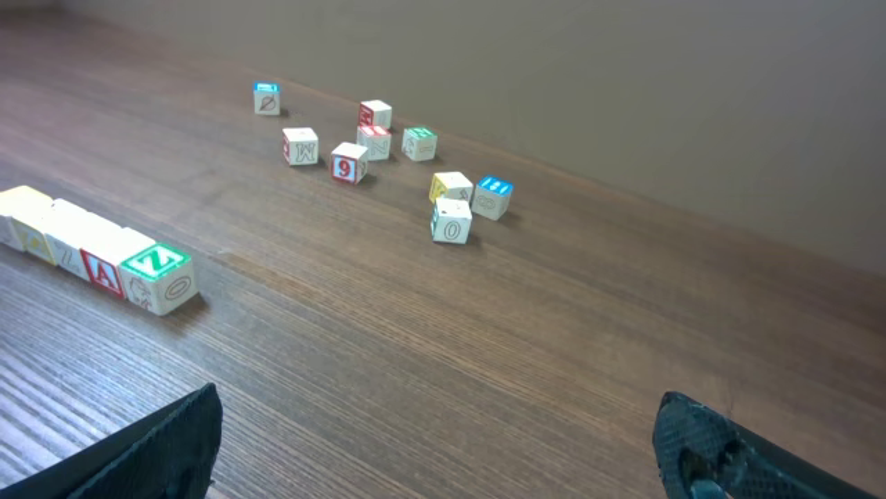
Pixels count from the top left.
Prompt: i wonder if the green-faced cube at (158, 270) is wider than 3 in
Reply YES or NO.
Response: NO

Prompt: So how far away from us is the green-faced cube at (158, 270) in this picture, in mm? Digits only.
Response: 273

